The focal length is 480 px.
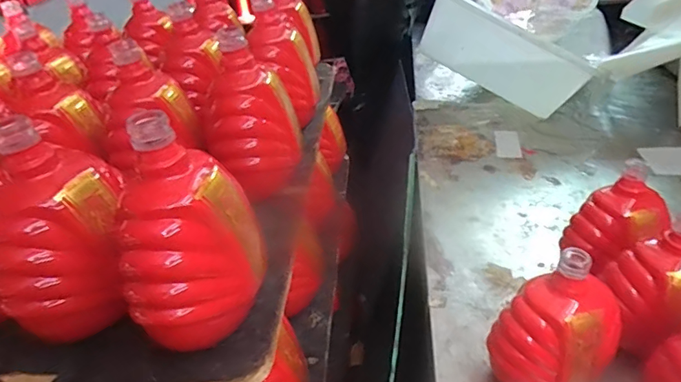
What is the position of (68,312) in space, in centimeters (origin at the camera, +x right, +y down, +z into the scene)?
(-19.6, 8.8, 34.3)

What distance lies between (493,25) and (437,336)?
66.2 cm

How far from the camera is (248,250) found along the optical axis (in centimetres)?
34.9

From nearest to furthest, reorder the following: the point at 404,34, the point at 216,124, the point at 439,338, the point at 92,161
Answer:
the point at 92,161, the point at 216,124, the point at 439,338, the point at 404,34

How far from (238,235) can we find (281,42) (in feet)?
1.107

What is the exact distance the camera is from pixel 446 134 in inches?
38.90

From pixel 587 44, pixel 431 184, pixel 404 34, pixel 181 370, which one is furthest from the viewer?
pixel 404 34

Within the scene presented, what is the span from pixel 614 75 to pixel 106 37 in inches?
34.50

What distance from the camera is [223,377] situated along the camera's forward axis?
1.102 feet

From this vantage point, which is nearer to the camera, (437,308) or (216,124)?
(216,124)

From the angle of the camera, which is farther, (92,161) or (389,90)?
(389,90)

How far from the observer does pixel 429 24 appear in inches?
38.56

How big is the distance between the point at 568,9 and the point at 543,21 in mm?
71

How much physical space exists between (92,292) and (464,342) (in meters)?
0.402

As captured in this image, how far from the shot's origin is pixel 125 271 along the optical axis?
12.03 inches

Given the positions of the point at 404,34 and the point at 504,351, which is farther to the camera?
the point at 404,34

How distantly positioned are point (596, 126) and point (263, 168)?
789 millimetres

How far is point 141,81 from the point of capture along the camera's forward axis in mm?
461

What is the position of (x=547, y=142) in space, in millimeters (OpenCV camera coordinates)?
(403, -94, 929)

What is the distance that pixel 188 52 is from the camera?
58.4 cm

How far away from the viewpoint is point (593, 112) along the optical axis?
3.368ft

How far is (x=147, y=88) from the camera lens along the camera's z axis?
1.541 ft

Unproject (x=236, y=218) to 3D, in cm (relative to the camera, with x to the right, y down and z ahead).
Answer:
(-7.4, 2.0, 34.1)
